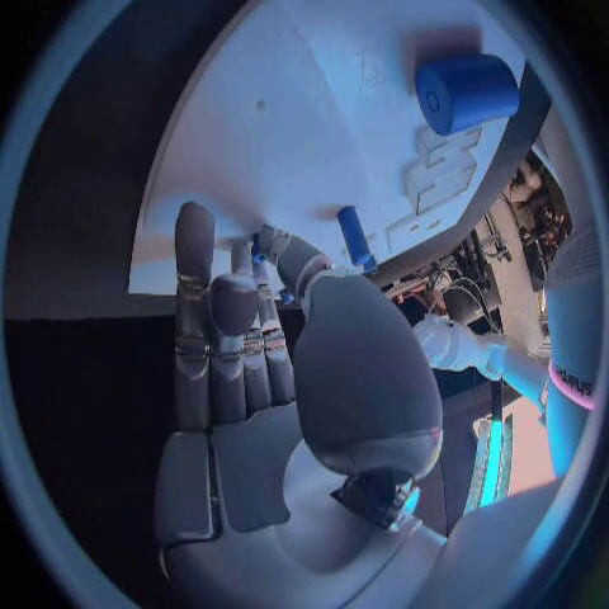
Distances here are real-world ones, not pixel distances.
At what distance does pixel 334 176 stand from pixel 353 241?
0.132ft

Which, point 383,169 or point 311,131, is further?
point 383,169

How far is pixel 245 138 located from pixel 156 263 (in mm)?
110

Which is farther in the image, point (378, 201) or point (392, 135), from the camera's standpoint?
point (378, 201)

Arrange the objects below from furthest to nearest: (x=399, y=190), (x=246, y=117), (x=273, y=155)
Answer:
(x=399, y=190), (x=273, y=155), (x=246, y=117)

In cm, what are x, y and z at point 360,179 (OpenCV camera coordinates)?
(4.6, -7.6, 11.2)

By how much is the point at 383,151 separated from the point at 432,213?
5.91 inches

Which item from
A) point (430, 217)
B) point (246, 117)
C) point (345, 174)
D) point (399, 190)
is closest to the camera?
point (246, 117)

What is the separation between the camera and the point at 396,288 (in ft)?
4.899

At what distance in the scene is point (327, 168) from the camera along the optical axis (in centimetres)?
9.6

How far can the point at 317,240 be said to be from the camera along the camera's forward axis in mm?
175

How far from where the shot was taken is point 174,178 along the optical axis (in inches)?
2.48

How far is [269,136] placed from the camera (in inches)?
2.63

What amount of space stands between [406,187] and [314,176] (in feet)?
0.330

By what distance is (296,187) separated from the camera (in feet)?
0.336

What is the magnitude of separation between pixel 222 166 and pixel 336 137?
6.3 cm

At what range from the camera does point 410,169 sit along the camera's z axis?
0.360 feet

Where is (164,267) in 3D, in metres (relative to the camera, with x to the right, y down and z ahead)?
(-0.118, -0.026, 0.119)

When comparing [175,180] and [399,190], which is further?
[399,190]

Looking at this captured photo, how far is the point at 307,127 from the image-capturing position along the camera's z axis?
68 millimetres

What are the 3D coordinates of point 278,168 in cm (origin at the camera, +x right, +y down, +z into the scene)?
(-1.2, -6.2, 8.5)

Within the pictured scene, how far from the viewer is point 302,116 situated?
0.062m

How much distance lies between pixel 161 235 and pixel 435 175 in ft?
0.697
